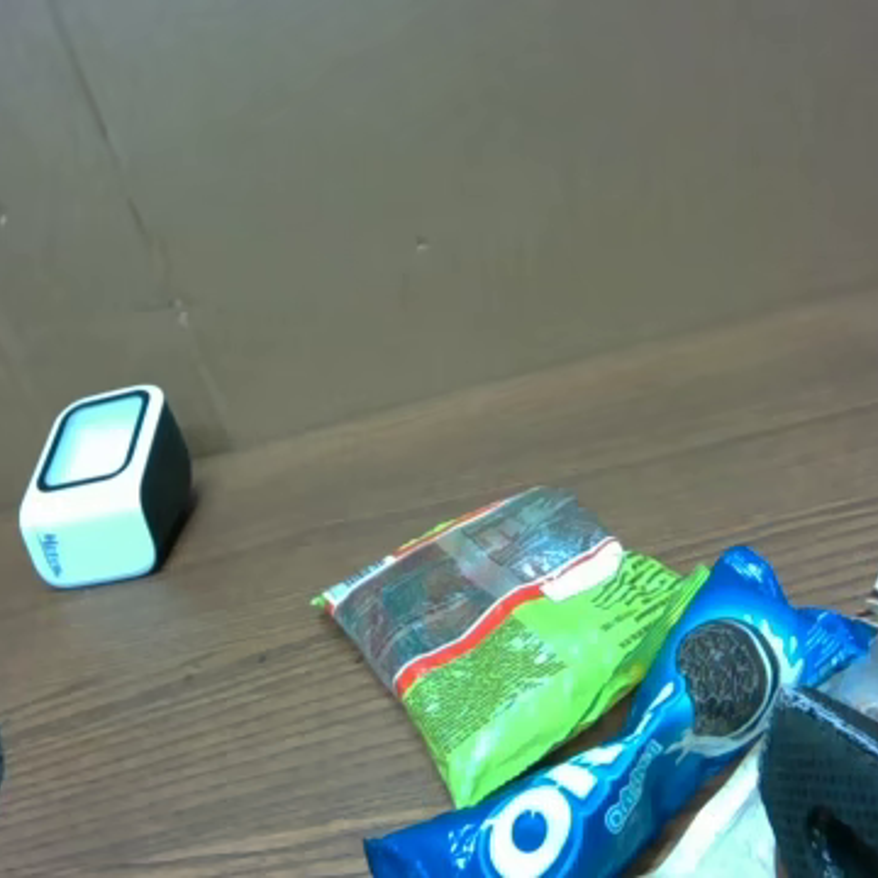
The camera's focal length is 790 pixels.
Prompt: If the packet at (510, 618) were pushed toward the left edge of the photo, would it get horizontally farther from the boxy white plastic scanner?
Response: no

Prompt: Comparing closeness to the camera, which of these claims is a mistake: the boxy white plastic scanner is nearer or the packet at (510, 618) is nearer?
Response: the boxy white plastic scanner is nearer

Prompt: Name the side of the packet at (510, 618) where the boxy white plastic scanner is, left or right.
Response: left

Prompt: If the boxy white plastic scanner were perfectly sharp in this shot, would any blur on the packet at (510, 618) come from it being behind the focus or in front of the focus?
Response: in front of the focus

